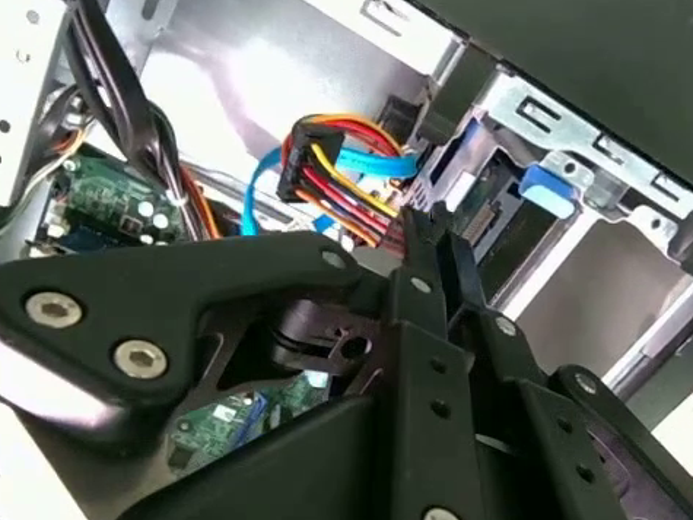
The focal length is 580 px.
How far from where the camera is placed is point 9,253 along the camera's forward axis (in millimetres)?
352

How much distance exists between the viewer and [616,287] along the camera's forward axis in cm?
23.8

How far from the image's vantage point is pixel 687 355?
178mm

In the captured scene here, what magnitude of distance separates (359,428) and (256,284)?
29 millimetres

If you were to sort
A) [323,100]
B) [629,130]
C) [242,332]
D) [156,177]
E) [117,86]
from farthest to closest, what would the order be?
[323,100]
[156,177]
[117,86]
[629,130]
[242,332]

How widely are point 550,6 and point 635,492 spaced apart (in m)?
0.107

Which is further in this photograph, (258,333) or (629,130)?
(629,130)

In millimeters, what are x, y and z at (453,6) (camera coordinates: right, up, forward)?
(25, 58, 134)

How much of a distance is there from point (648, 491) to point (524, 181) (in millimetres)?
96

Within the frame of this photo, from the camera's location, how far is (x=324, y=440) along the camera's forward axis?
7.8 cm

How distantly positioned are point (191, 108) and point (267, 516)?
28.6cm

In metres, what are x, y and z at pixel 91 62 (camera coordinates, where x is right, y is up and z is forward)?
(-0.079, 0.061, 0.186)

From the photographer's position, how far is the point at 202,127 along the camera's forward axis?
1.058ft

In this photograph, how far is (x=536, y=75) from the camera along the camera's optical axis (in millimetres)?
141

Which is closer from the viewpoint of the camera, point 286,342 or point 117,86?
point 286,342

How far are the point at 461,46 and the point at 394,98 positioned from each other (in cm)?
14.6

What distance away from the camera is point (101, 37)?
0.182m

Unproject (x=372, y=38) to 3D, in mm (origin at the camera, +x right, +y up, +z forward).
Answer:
(6, 53, 141)

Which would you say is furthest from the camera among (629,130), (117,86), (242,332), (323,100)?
(323,100)

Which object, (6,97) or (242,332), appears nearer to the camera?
(242,332)

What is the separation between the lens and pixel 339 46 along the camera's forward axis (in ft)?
0.991

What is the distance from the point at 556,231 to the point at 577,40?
0.217 ft

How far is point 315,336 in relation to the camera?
11.4cm
